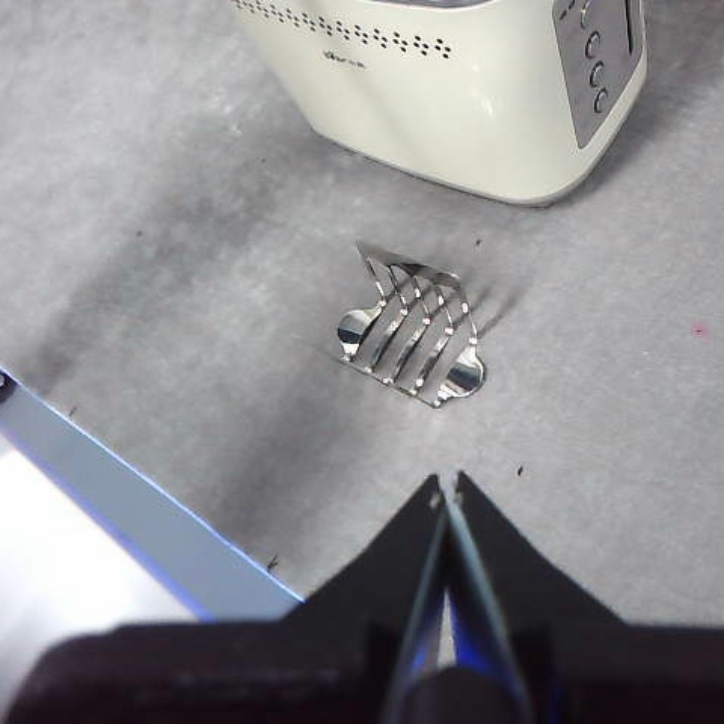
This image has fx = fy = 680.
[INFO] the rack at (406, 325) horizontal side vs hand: left
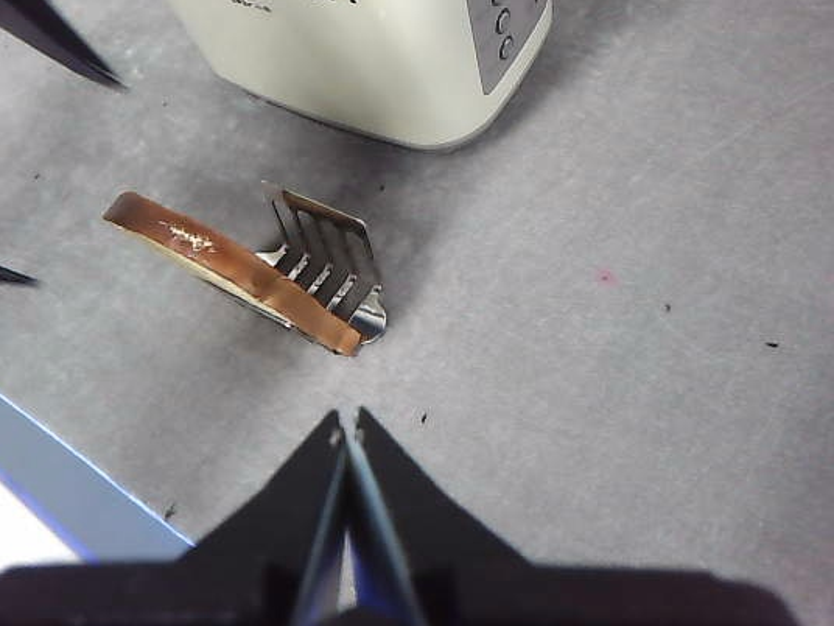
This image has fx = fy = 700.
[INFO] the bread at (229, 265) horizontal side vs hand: left
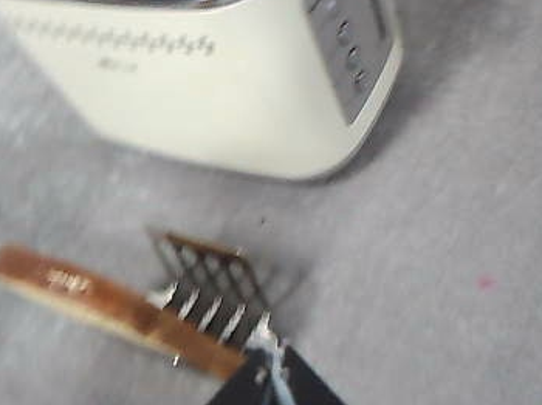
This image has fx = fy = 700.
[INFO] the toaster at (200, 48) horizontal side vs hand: left
